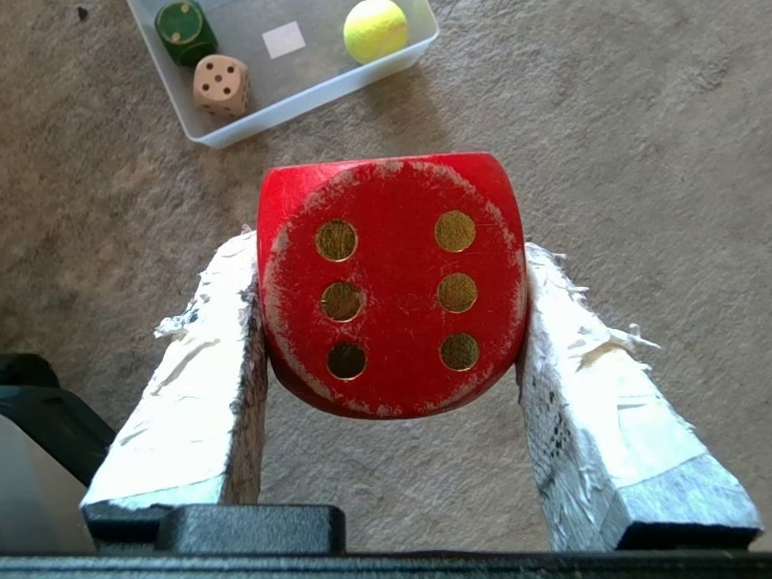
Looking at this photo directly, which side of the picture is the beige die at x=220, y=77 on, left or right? left
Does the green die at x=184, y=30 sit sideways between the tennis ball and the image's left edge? yes
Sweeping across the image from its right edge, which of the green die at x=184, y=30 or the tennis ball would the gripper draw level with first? the tennis ball
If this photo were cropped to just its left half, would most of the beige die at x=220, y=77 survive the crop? yes
